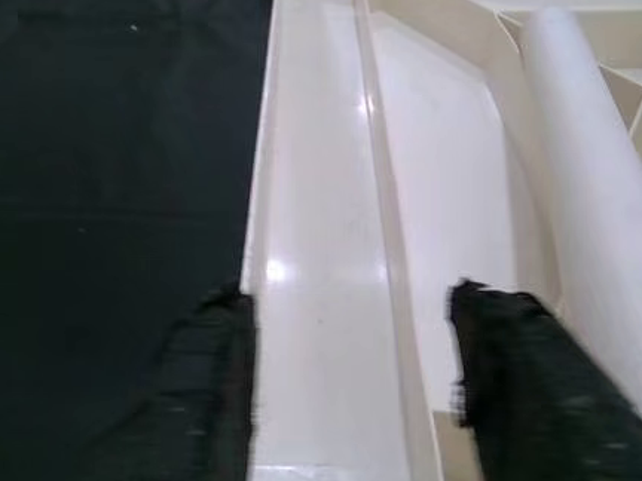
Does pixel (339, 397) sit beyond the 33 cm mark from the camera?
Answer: no
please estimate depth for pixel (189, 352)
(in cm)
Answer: 7.5 cm
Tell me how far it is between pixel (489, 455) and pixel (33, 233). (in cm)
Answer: 24.9 cm
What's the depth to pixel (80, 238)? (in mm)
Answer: 272 mm
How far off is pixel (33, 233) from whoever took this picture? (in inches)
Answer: 10.8 in
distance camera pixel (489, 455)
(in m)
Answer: 0.084 m
